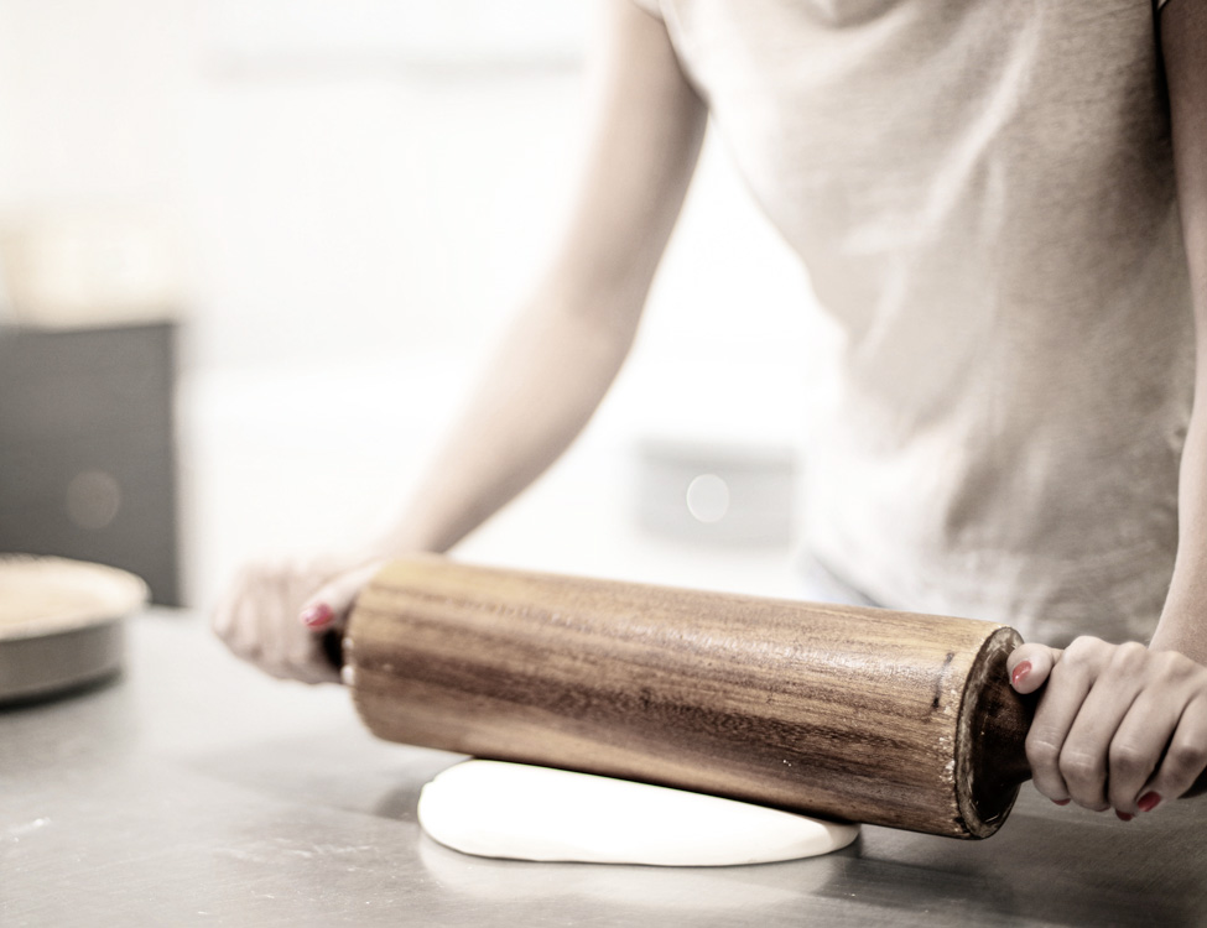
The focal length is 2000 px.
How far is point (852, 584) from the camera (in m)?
1.17
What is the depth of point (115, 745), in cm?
103.8
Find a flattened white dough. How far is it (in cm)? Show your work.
Position in the image: (608, 819)
Endpoints: (419, 804), (849, 842)
Span in the image = √((849 − 419)² + (842 − 804)²) = 432 px
Actual span ≈ 19.0 cm
Distance from the camera = focal length × actual span / span in the image = 2000 × 19.0 / 432 = 88.0 cm
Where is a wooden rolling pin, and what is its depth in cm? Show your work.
Position in the image: (696, 692)
Endpoints: (344, 642), (1023, 741)
Span in the image = √((1023 − 344)² + (741 − 642)²) = 686 px
Actual span ≈ 30.0 cm
Distance from the camera = focal length × actual span / span in the image = 2000 × 30.0 / 686 = 87.5 cm
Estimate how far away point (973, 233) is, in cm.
99.2
